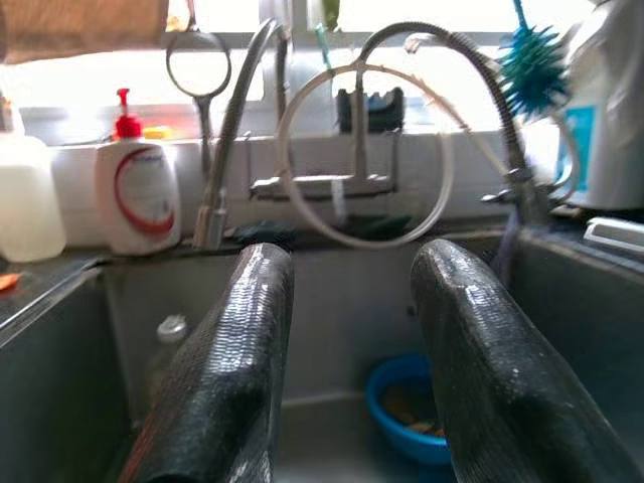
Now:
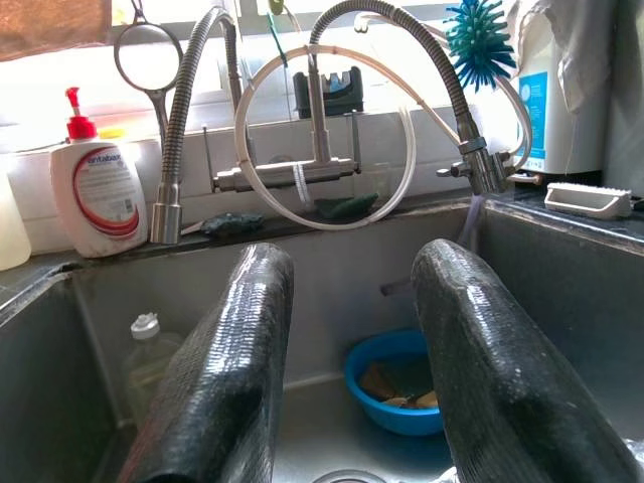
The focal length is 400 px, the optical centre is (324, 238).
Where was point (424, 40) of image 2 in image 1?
[478, 65]
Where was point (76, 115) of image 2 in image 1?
[125, 114]
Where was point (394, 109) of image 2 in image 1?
[434, 131]
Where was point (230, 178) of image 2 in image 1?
[268, 187]
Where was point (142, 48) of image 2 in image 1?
[193, 55]
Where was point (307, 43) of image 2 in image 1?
[356, 61]
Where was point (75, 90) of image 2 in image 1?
[126, 91]
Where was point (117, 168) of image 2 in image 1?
[158, 169]
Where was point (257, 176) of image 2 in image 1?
[295, 187]
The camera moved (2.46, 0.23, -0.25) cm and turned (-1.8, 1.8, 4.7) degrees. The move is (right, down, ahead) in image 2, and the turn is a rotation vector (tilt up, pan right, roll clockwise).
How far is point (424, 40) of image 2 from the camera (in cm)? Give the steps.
Same point in image 1: (478, 65)
Lens distortion: small
Without the rotation = (478, 65) rotated by (1.8, -1.8, -4.7) degrees = (451, 40)
Shift in x = 451 − 424 = 27 px
Pixels from centre = 451 − 324 = 127 px
Depth = (focal length × move right − pixels from centre × move ahead) ÷ shift = (400 × 2.46 − 127 × (-0.25)) ÷ 27 = (984 − (-31.75)) ÷ 27 = 1015.75 ÷ 27 = 37.6 cm
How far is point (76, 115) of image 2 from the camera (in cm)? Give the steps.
Same point in image 1: (125, 114)
Lens distortion: small
Without the rotation = (125, 114) rotated by (1.8, -1.8, -4.7) degrees = (97, 116)
Shift in x = 97 − 76 = 21 px
Pixels from centre = 97 − 324 = -227 px
Depth = (focal length × move right − pixels from centre × move ahead) ÷ shift = (400 × 2.46 − (-227) × (-0.25)) ÷ 21 = (984 − 56.75) ÷ 21 = 927.25 ÷ 21 = 44.2 cm
